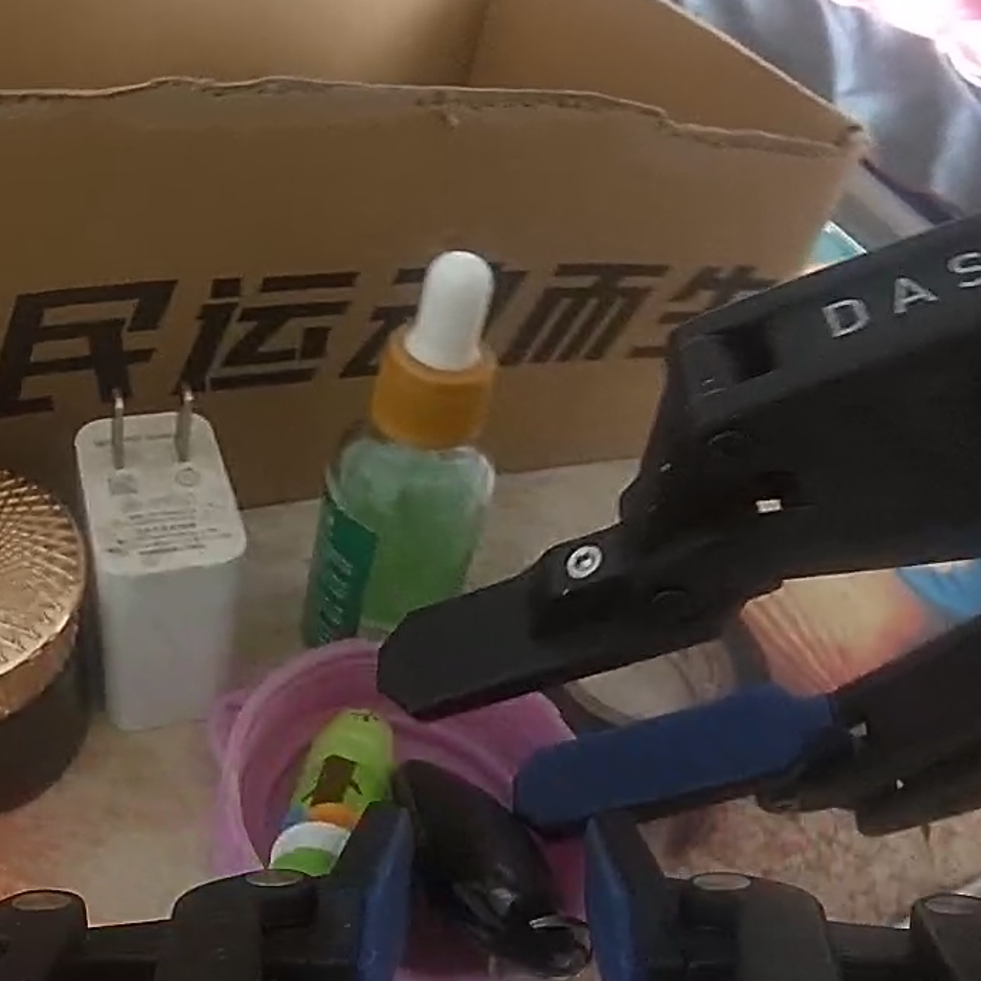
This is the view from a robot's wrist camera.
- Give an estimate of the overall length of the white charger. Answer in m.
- ~0.058 m
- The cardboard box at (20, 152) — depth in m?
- ~0.152 m
